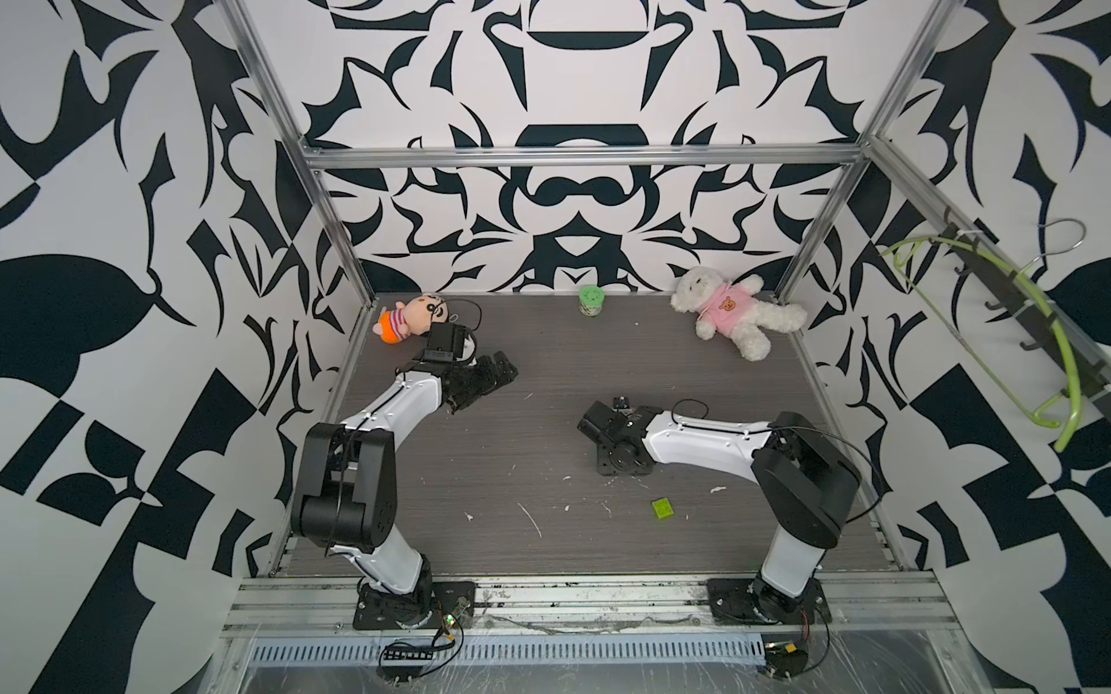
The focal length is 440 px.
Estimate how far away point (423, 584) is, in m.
0.67
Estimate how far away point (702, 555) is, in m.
0.81
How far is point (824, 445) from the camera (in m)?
0.51
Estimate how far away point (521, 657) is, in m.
0.71
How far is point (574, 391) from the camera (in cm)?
103.3
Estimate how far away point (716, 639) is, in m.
0.73
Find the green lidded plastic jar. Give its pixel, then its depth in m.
(591, 296), 1.155 m
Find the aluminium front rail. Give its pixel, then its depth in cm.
(876, 606), 77.1 cm
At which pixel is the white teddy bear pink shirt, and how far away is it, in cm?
(730, 310), 108.9 cm
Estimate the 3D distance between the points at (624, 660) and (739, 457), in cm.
44.3
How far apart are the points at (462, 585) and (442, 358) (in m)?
0.40
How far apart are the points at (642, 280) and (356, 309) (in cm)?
81.5
